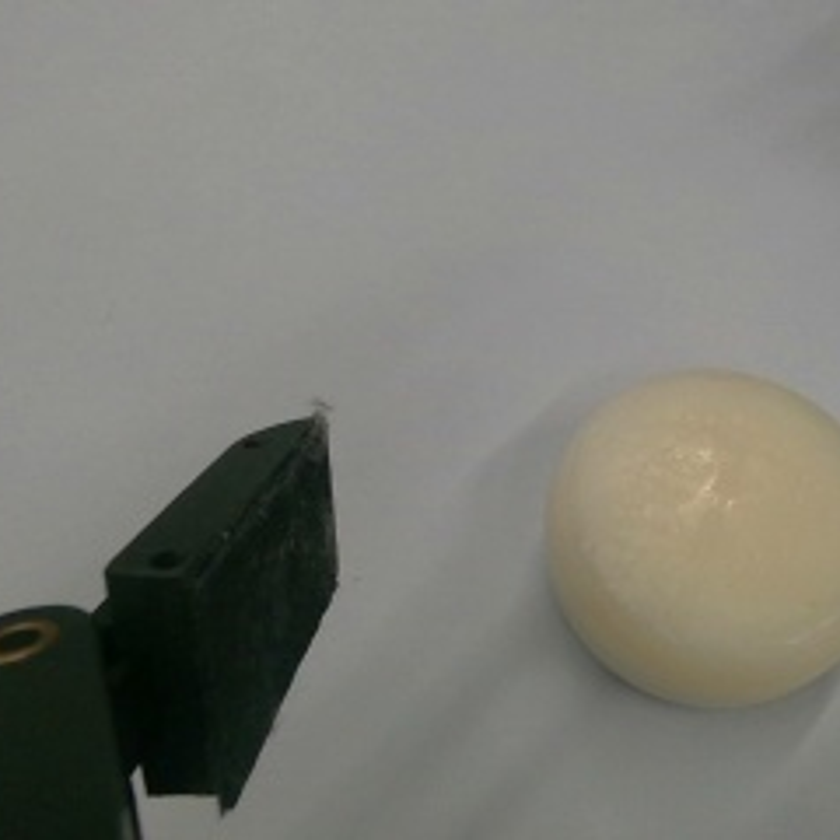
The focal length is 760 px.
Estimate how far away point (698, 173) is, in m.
0.246
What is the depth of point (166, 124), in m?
0.259
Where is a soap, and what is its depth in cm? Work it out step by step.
Location: (708, 484)
Edge pixels: (710, 372), (710, 705)
Apparent size = 705 − 372 = 333 px
Real size ≈ 6.5 cm
Distance = focal length × real size / apparent size = 760 × 6.5 / 333 = 14.8 cm
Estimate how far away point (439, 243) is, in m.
0.227
